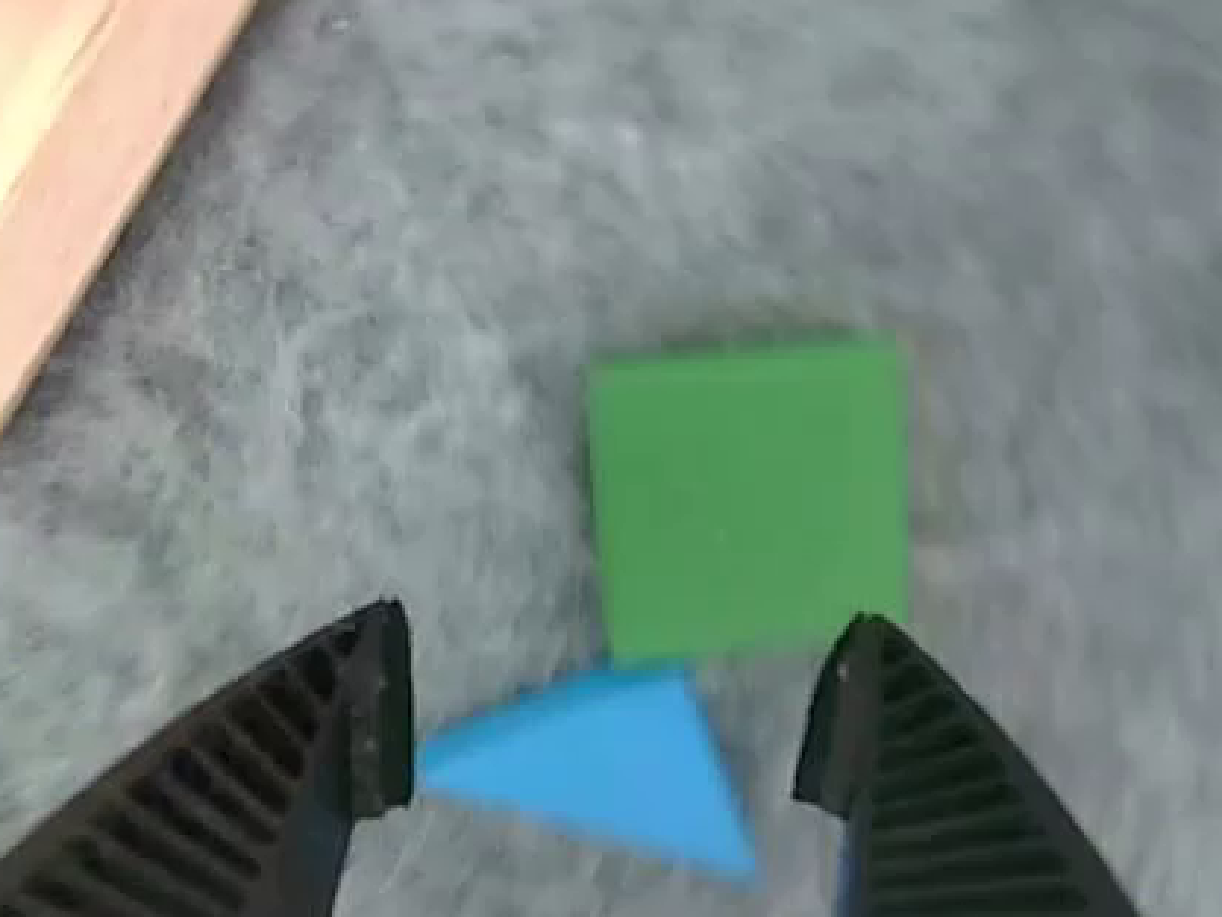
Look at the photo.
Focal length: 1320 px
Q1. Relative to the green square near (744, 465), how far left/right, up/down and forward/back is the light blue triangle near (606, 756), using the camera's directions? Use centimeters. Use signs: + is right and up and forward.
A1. (-1.5, -3.6, +0.9)

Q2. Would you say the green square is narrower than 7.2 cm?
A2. yes

